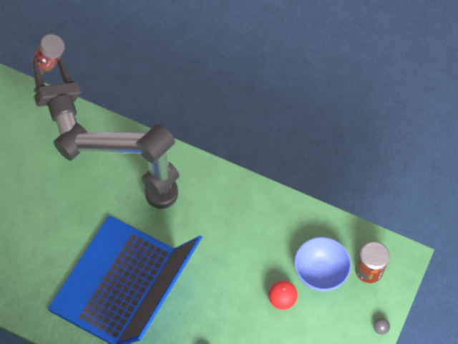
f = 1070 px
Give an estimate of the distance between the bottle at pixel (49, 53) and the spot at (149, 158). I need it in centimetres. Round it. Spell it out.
thirty-eight centimetres
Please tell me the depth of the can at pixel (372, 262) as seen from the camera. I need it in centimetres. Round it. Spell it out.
two hundred sixty-seven centimetres
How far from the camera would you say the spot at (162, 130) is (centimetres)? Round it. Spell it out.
two hundred sixty centimetres
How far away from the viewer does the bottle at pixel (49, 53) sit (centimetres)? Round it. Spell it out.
two hundred seventy centimetres
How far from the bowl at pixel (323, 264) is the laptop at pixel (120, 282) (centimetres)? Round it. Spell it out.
fifty-three centimetres
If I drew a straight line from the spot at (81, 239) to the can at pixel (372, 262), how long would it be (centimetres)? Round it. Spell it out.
seventy-six centimetres
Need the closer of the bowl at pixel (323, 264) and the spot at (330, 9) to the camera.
the bowl at pixel (323, 264)
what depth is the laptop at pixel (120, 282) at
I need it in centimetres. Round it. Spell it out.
two hundred seventy-three centimetres
